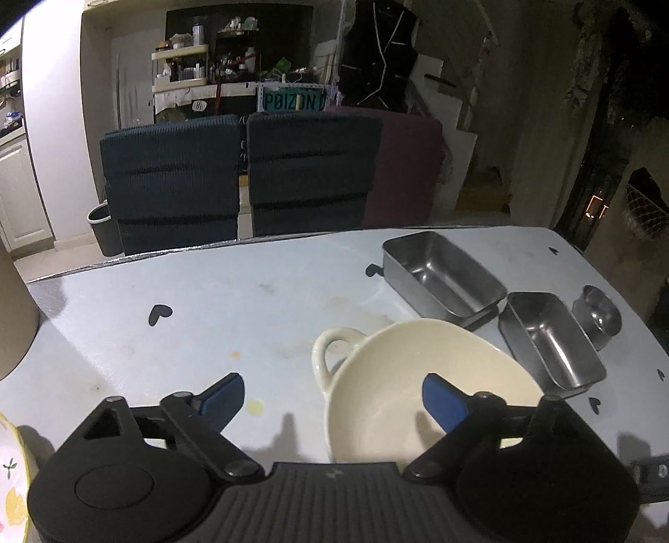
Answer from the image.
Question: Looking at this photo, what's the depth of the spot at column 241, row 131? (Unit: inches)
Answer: 23.7 inches.

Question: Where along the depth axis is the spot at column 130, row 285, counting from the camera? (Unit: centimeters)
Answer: 31.4 centimeters.

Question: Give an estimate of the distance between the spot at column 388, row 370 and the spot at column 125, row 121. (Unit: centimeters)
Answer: 229.0 centimeters.

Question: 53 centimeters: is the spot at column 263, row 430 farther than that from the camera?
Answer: No.

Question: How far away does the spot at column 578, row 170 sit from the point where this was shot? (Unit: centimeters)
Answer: 169.5 centimeters.

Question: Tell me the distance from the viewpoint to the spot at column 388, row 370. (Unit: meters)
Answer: 0.244 meters.

